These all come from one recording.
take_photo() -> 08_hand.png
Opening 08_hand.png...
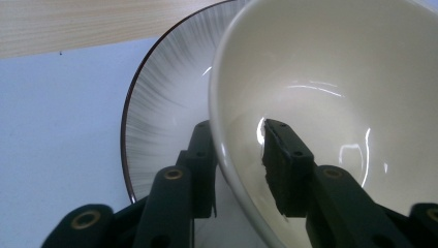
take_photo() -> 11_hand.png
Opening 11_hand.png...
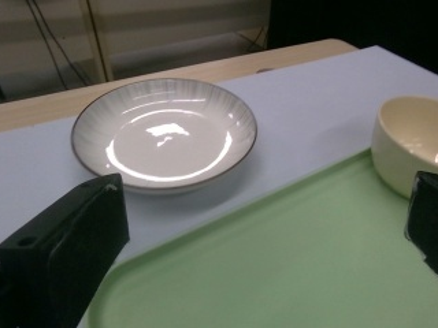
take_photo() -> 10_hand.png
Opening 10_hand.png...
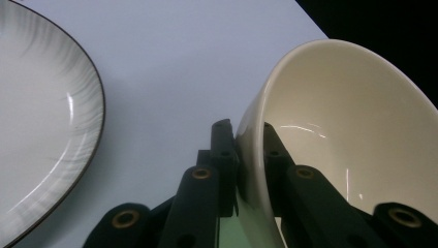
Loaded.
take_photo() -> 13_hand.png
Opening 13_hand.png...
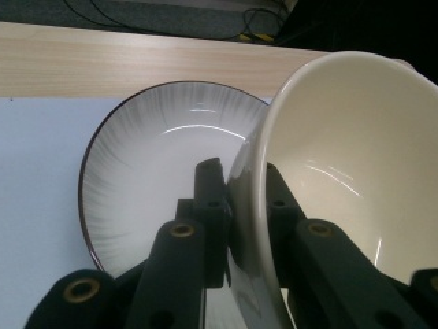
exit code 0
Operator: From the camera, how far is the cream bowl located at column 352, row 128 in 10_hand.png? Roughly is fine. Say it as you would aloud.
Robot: Thirteen centimetres
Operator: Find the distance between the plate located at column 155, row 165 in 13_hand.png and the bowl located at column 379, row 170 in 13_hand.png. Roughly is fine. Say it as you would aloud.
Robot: Thirteen centimetres
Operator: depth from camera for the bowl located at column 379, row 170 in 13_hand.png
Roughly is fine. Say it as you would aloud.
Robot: Thirteen centimetres
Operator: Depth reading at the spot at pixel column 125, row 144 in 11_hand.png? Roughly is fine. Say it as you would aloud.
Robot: Thirty-one centimetres
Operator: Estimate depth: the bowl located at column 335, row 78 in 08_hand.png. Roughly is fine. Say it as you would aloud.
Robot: Fourteen centimetres
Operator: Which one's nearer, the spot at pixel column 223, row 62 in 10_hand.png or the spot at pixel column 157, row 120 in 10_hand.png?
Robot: The spot at pixel column 157, row 120 in 10_hand.png
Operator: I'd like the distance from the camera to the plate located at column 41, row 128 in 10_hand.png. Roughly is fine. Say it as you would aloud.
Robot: Fifteen centimetres
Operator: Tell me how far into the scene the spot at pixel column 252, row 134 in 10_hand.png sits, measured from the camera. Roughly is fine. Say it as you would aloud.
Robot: Eight centimetres
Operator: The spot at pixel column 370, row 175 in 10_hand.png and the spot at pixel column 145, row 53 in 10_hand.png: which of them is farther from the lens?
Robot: The spot at pixel column 145, row 53 in 10_hand.png
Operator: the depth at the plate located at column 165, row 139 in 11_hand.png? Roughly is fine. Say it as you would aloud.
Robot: Thirty-two centimetres
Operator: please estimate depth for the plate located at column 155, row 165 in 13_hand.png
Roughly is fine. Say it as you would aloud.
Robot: Twenty centimetres
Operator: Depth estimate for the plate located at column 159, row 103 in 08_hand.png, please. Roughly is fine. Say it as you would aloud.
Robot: Twelve centimetres
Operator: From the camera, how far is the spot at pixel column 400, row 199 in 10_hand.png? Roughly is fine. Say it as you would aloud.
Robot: Ten centimetres
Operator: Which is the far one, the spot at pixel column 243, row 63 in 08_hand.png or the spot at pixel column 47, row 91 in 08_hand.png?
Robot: The spot at pixel column 47, row 91 in 08_hand.png
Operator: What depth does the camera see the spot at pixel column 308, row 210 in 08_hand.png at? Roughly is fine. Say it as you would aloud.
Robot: Seven centimetres
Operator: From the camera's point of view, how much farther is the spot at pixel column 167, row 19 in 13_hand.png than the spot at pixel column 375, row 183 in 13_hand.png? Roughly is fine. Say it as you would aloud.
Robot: One hundred twenty-seven centimetres
